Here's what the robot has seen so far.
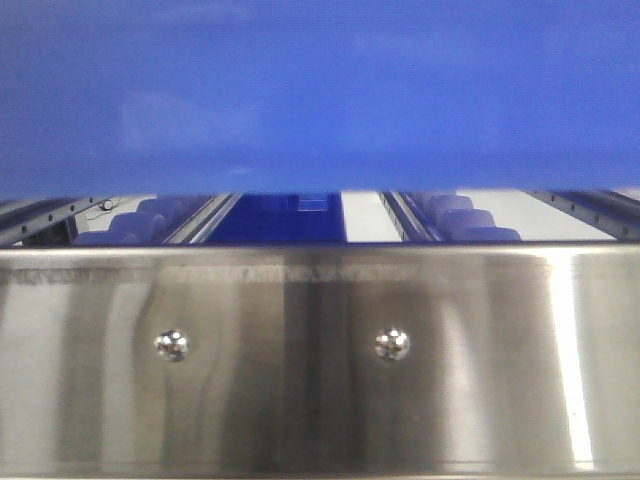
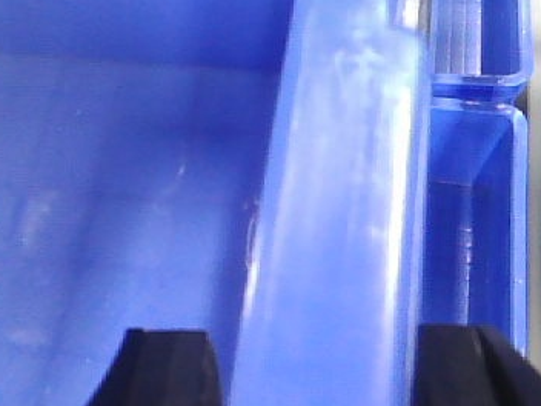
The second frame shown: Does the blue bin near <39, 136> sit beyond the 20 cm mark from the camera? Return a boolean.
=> true
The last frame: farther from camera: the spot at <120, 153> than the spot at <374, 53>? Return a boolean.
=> true
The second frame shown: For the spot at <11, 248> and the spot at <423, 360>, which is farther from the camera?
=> the spot at <11, 248>
